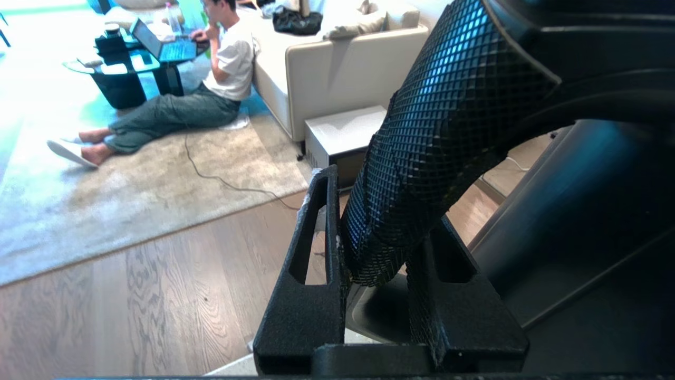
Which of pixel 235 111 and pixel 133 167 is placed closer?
pixel 133 167

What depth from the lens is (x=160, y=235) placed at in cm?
169.4

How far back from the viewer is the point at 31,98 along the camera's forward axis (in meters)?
2.710

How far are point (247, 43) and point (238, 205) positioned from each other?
3.540 feet

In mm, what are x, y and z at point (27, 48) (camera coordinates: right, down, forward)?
(-3253, -1522, 3563)

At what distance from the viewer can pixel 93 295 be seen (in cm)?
144.5

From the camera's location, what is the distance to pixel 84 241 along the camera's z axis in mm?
1653

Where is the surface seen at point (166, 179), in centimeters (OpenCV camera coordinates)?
(-102.0, -9.0, 201.5)

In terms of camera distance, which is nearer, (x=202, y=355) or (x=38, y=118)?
(x=202, y=355)

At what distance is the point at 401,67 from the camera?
197.4cm

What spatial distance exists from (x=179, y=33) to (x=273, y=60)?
0.959 meters

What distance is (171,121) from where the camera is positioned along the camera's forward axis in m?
2.276

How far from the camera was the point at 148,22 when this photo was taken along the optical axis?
8.099 feet

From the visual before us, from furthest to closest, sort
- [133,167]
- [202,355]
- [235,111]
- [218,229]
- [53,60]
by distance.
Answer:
[53,60], [235,111], [133,167], [218,229], [202,355]

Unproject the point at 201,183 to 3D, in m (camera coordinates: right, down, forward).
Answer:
(-0.799, -0.061, 1.982)

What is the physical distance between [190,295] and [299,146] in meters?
1.061

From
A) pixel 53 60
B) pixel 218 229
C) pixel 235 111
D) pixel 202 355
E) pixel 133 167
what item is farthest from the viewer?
pixel 53 60

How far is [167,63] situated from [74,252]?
4.303 ft

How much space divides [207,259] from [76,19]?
4555 millimetres

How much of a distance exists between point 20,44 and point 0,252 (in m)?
3.313

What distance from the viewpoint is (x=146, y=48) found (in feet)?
7.072

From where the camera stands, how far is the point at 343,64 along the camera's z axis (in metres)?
1.793

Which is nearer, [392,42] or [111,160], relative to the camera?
[392,42]
